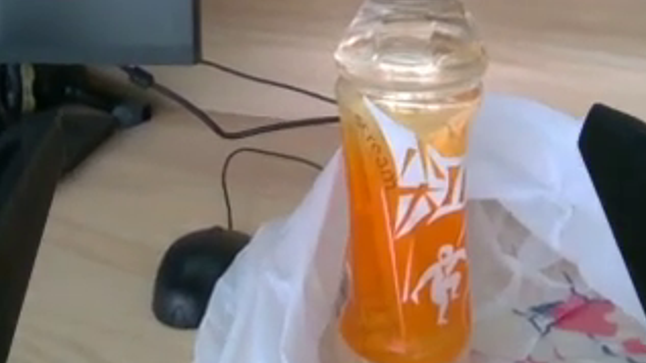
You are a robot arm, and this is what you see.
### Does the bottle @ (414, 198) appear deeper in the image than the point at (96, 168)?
no

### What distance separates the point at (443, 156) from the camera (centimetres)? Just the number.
28.0

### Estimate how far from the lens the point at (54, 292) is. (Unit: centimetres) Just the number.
42.9

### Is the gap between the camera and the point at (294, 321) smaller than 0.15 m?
no

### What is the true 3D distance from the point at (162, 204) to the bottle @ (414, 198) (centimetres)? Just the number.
29.4

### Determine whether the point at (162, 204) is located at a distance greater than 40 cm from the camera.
yes

